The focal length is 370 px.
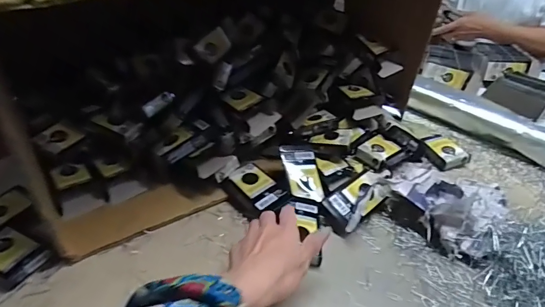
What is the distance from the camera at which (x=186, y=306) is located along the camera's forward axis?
288 mm

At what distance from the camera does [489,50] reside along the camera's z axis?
93.6 cm

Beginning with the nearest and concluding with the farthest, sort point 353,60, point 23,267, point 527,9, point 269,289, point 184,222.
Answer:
point 269,289 < point 23,267 < point 184,222 < point 353,60 < point 527,9

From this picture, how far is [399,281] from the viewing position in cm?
45.3

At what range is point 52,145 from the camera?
1.687ft

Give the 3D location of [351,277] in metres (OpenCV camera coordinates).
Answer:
(0.097, 0.151, 0.451)

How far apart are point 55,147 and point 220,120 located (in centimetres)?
23.1

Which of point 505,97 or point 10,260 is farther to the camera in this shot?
point 505,97

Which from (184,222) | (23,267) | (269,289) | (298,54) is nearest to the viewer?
(269,289)

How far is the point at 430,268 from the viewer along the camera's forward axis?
1.546 feet

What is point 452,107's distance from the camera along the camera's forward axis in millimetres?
723

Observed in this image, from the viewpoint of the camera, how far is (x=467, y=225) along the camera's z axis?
1.614 feet

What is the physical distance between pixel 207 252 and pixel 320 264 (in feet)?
0.47

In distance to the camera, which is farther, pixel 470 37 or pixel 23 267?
pixel 470 37

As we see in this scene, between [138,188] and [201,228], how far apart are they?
0.12m

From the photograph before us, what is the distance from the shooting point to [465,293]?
44.4 cm

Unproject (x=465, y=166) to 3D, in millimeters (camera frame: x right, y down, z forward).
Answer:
(336, 22, 644)

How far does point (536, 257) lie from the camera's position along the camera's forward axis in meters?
0.42

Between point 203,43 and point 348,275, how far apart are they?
0.43 meters

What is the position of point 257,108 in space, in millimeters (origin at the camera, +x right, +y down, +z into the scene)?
(-23, -67, 561)

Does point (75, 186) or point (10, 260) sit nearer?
point (10, 260)

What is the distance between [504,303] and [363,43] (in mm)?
463

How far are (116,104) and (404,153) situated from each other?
0.46 metres
